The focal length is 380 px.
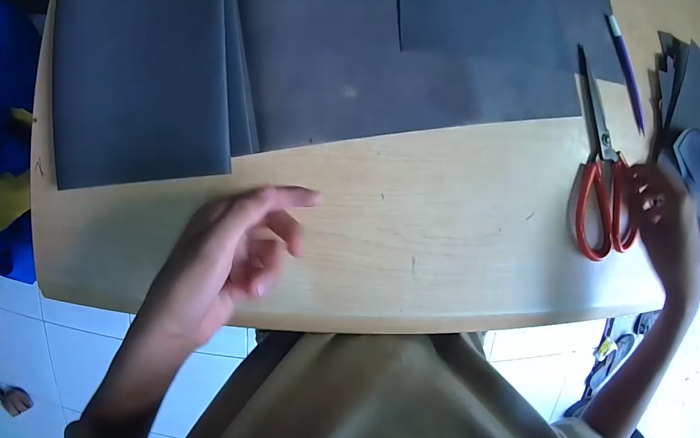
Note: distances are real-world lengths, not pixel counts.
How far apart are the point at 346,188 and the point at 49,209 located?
0.283 m

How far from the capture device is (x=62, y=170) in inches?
10.31

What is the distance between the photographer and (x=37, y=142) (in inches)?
10.80

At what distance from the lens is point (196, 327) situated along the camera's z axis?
229 millimetres

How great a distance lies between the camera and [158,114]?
0.269 m

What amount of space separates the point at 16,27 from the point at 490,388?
3.335ft

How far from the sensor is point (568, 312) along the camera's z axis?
0.349 meters

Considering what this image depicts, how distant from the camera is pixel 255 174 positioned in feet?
0.978

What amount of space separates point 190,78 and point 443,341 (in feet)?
1.097

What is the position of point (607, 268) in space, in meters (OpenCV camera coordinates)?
(0.282, 0.055, 0.341)

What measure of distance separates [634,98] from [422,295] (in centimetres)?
32.8

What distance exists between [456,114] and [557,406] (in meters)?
1.521

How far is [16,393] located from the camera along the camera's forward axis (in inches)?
38.34

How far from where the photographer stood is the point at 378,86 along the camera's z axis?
0.981 ft

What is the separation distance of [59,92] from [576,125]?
492 millimetres

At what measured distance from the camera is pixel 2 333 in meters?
1.006

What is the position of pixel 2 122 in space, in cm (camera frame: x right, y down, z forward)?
(-70.9, -20.0, 51.9)

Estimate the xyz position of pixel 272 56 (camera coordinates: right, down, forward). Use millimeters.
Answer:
(-60, -133, 286)
